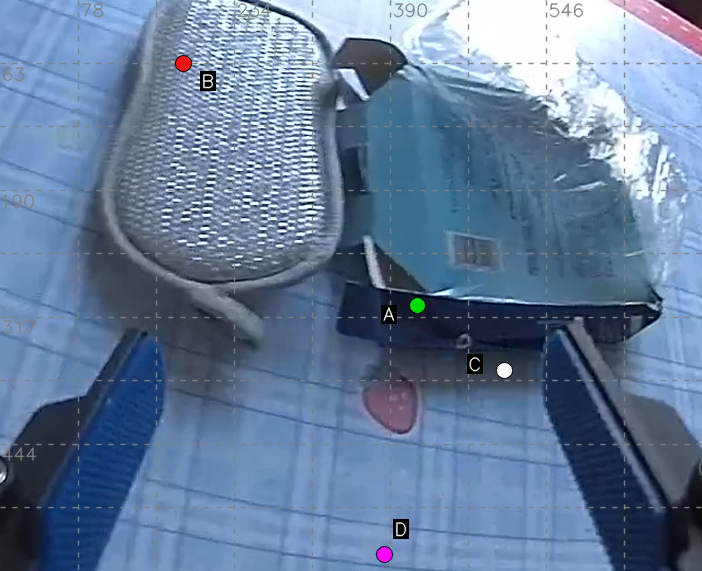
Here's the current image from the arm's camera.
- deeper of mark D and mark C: mark C
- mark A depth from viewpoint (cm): 26.9
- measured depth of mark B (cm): 27.3
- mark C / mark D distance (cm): 10.3
